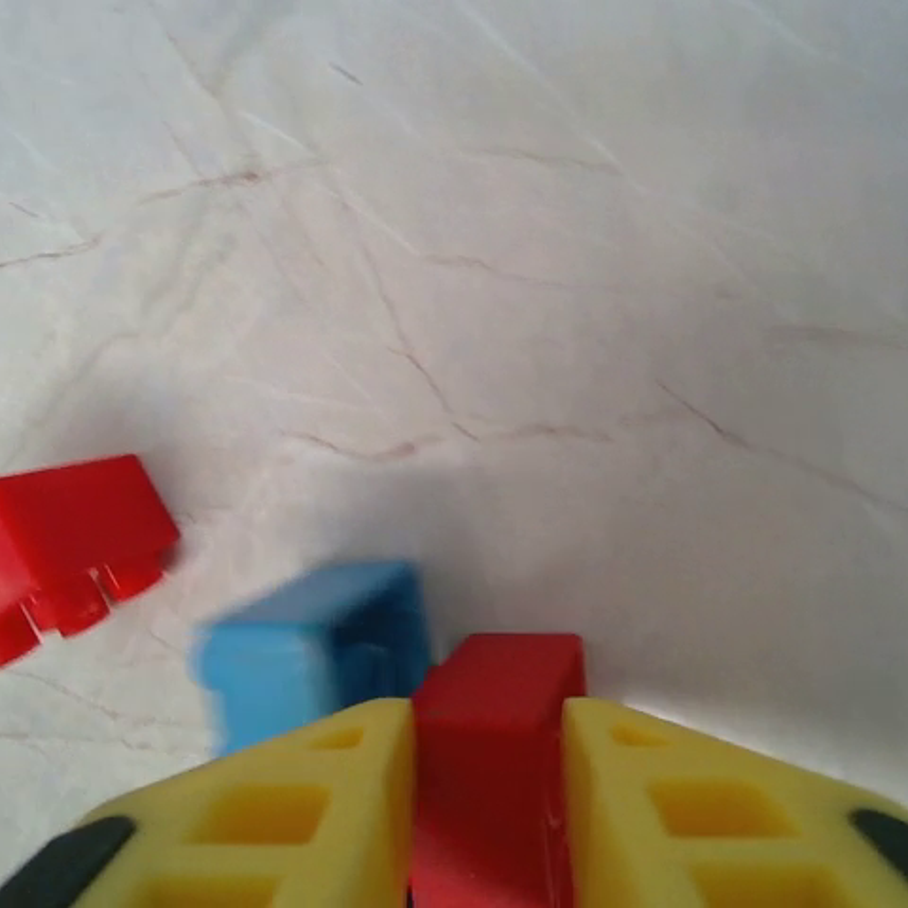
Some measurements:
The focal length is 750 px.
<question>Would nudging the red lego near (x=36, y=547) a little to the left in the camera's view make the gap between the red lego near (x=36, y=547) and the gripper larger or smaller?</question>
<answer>larger</answer>
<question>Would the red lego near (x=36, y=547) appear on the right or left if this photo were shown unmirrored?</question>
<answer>left</answer>
